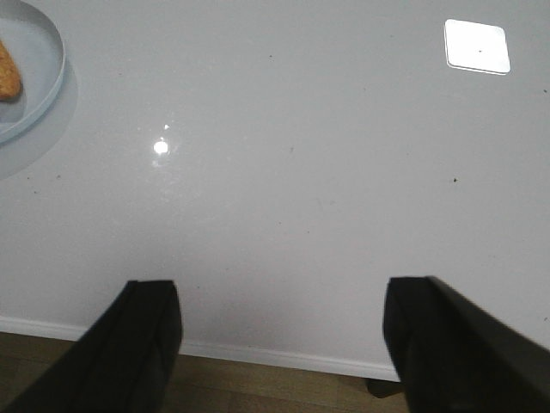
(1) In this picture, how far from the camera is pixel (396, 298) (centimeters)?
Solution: 10.2
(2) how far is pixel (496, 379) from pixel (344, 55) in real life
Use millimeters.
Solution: 411
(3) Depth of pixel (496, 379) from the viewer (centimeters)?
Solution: 7.5
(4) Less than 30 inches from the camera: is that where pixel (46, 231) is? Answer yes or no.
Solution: yes
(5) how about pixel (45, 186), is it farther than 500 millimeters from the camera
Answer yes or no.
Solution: no
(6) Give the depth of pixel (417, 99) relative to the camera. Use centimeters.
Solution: 42.5
